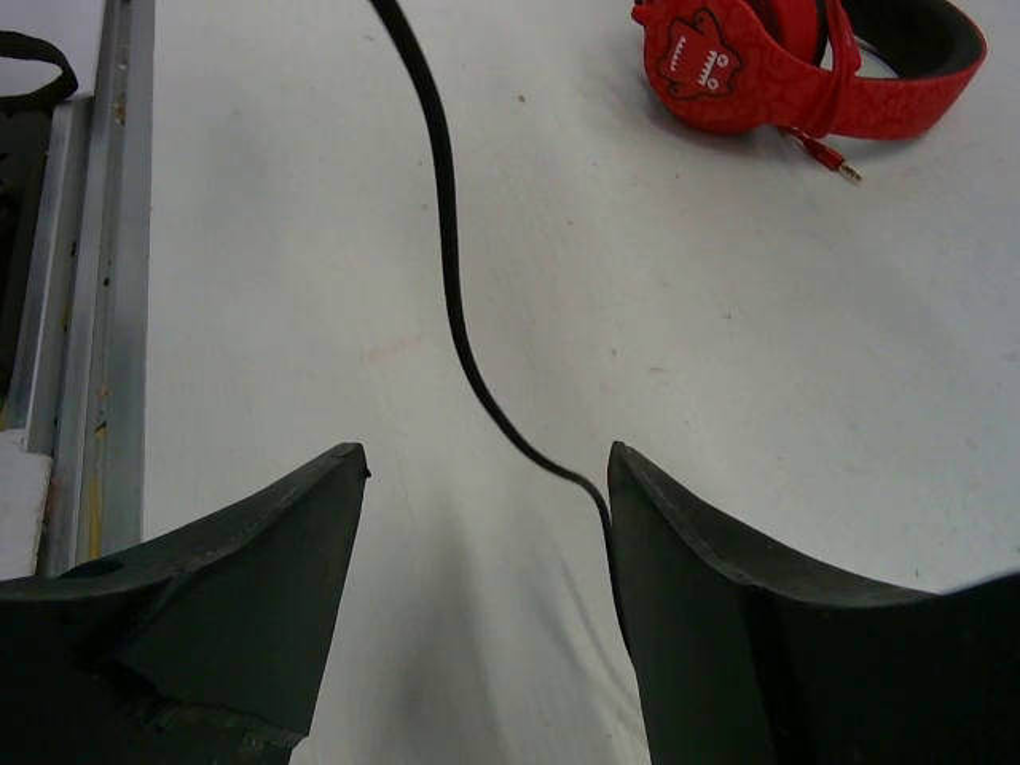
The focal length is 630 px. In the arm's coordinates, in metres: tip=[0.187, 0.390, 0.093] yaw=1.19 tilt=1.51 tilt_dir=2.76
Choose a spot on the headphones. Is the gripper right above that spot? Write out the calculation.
Headphones: at (730, 64)
Spot straight below the gripper: (490, 574)
Gap right in the image ~ 0.108 m
Gap up in the image ~ 0.221 m
Image right, in the arm's axes = (cos(yaw), sin(yaw)) = (cos(1.19), sin(1.19)) = (0.372, 0.928)
Image up, in the arm's axes = (-sin(yaw), cos(yaw)) = (-0.928, 0.372)
Move = gap right * image right + gap up * image up = 0.108 * (0.372, 0.928) + 0.221 * (-0.928, 0.372) = (-0.165, 0.182) m
Target = tip + move = (0.187, 0.390) + (-0.165, 0.182) = (0.022, 0.572) m
Distance to move = sqrt((-0.165)**2 + 0.182**2) = 0.246 m
Lined up (within 0.02 m)? 0.246 >= 0.02, so no
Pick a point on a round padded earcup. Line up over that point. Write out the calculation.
Round padded earcup: at (794, 23)
Spot straight below the gripper: (490, 574)
Gap right in the image ~ 0.134 m
Gap up in the image ~ 0.229 m
Image right, in the arm's axes = (cos(yaw), sin(yaw)) = (cos(1.19), sin(1.19)) = (0.372, 0.928)
Image up, in the arm's axes = (-sin(yaw), cos(yaw)) = (-0.928, 0.372)
Move = gap right * image right + gap up * image up = 0.134 * (0.372, 0.928) + 0.229 * (-0.928, 0.372) = (-0.163, 0.210) m
Target = tip + move = (0.187, 0.390) + (-0.163, 0.210) = (0.024, 0.600) m
Distance to move = sqrt((-0.163)**2 + 0.210**2) = 0.266 m
Lined up to begin with (within 0.02 m)? 0.266 >= 0.02, so no
